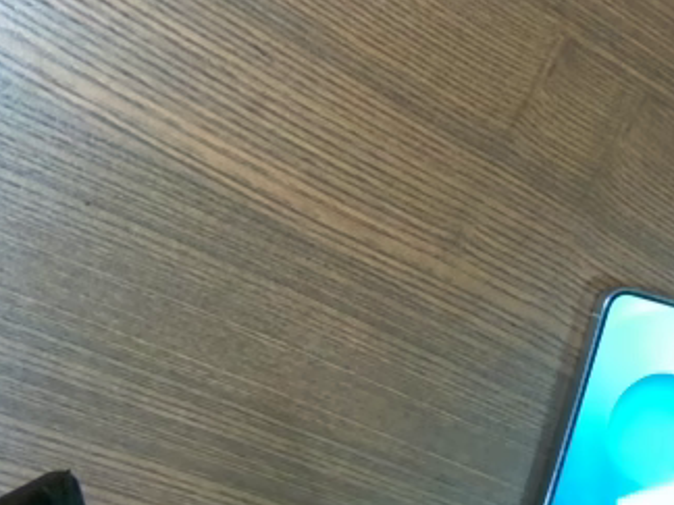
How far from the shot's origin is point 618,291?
0.231 meters

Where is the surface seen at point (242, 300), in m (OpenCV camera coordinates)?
(-0.029, 0.015, 0.217)

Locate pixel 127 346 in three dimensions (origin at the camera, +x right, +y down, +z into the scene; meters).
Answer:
(-0.062, 0.029, 0.213)

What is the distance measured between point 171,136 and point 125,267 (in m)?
0.041

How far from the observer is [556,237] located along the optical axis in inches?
9.13

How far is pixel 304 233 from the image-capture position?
21.8cm

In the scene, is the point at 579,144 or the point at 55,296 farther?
the point at 579,144

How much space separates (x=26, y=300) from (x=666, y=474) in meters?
0.226

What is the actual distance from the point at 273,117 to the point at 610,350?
14.1 centimetres

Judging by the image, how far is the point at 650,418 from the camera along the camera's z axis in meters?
0.235

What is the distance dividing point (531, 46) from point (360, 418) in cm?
13.9

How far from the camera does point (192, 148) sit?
8.30 inches

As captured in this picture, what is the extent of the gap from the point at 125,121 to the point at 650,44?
0.586ft

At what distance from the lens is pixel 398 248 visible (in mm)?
223

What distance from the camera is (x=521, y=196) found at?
22.8 centimetres

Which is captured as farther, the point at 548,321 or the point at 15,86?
the point at 548,321

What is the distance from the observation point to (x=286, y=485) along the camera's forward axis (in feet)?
0.734

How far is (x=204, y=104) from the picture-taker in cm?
21.1

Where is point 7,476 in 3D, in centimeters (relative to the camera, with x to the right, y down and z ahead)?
(-9.7, 6.7, 21.1)
